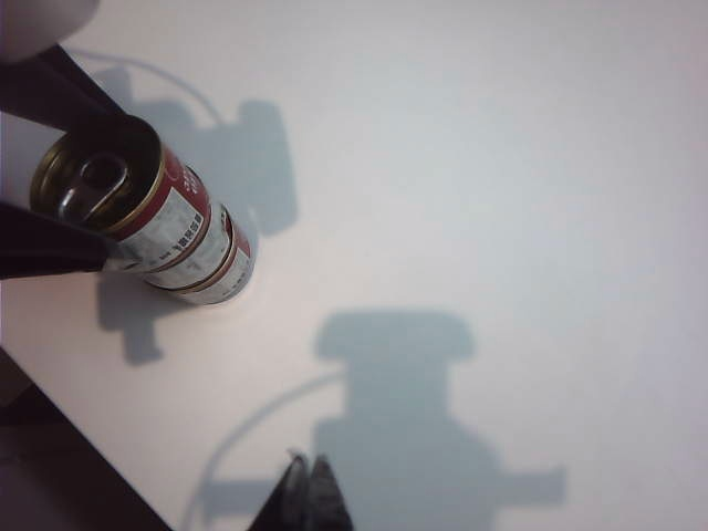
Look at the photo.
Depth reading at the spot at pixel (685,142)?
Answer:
approx. 13.1in
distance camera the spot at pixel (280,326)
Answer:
approx. 11.5in
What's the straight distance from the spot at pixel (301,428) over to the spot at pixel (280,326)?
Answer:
approx. 2.3in
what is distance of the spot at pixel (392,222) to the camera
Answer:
approx. 12.1in
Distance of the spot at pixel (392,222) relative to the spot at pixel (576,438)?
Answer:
approx. 6.5in
